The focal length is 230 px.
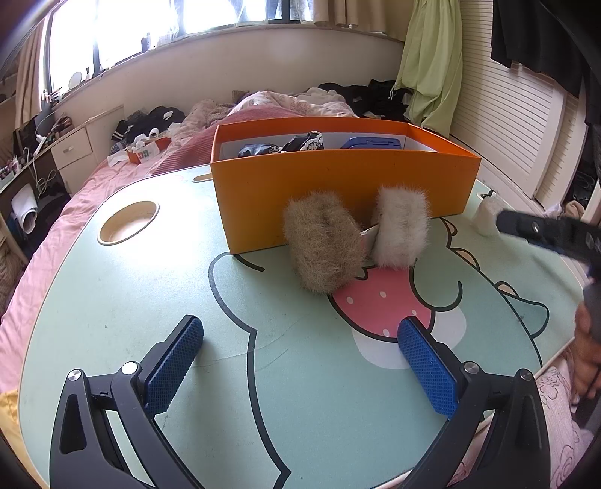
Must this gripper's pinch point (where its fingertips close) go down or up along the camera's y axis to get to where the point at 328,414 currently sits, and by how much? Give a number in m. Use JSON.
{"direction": "down", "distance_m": 0.037}

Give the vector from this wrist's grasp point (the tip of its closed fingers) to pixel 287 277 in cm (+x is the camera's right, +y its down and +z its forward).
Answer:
(-0.7, -1.9, 1.4)

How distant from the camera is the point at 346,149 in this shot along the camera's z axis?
12.5cm

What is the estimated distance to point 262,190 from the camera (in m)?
0.130

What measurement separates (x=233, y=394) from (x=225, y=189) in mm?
108

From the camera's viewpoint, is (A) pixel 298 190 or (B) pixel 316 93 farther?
(B) pixel 316 93

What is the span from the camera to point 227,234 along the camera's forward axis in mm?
146

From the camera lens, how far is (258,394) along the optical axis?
0.091m

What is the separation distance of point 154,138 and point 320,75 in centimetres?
96.9

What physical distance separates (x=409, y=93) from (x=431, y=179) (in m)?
1.136

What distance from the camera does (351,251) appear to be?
12.1cm

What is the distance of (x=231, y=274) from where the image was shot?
0.147m

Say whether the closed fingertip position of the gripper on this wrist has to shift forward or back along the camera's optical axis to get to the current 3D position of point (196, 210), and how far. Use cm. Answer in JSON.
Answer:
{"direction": "forward", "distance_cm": 7.5}

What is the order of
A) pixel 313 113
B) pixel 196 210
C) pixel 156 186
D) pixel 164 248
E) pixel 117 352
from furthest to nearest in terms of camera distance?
pixel 313 113 → pixel 156 186 → pixel 196 210 → pixel 164 248 → pixel 117 352

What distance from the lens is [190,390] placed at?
0.292ft

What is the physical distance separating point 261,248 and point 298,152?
0.072 meters

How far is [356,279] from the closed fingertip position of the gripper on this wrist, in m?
0.043

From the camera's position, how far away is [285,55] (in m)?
0.949

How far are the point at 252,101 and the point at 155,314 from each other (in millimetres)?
648

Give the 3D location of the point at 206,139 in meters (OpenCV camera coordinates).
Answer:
(-0.146, -0.178, 0.312)

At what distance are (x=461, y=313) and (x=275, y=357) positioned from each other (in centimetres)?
11.9

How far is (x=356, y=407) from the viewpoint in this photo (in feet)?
0.282

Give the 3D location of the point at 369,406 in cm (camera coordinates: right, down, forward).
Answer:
(3.2, 7.1, 8.6)

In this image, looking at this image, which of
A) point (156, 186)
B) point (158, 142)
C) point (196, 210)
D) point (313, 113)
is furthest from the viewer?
point (158, 142)

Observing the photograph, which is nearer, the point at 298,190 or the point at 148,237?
the point at 298,190

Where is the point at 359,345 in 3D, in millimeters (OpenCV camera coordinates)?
(31, 48, 110)

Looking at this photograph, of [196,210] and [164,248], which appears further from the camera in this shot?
[196,210]
